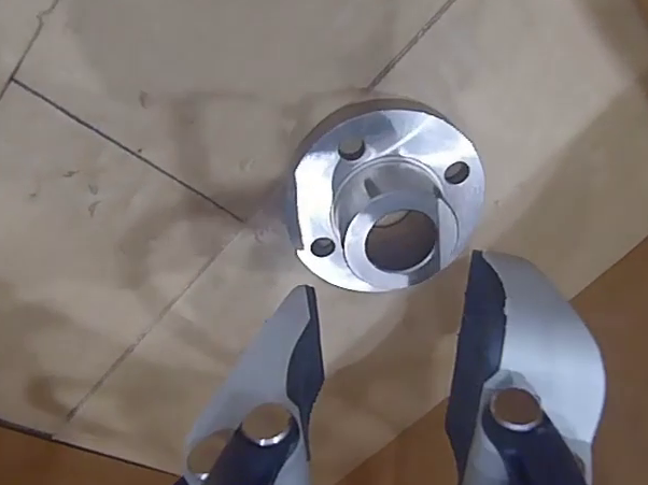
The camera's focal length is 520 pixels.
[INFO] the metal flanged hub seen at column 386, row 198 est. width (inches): 2.1
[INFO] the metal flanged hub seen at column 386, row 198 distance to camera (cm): 13.2
